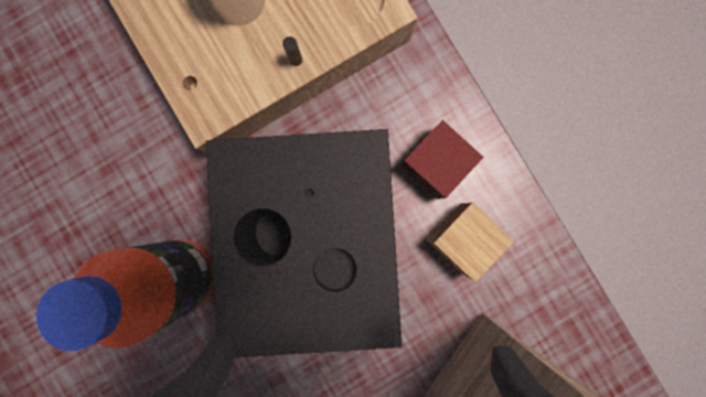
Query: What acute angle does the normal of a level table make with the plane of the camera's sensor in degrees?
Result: 89
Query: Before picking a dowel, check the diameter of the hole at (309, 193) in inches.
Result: 0.2
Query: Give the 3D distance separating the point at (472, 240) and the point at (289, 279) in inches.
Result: 4.5
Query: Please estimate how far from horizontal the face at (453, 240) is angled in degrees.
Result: 0
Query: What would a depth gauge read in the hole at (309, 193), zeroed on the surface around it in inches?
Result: 0.2
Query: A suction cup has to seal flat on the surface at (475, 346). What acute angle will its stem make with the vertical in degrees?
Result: 90
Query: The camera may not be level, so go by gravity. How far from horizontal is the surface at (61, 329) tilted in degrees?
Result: 0
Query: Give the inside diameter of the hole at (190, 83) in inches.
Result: 0.4
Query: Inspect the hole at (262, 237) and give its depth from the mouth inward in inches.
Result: 2.2
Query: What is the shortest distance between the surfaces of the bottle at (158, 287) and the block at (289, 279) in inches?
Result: 0.8
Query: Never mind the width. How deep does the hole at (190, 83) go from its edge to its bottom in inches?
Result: 0.5
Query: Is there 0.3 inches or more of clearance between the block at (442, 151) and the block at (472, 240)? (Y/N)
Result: Y
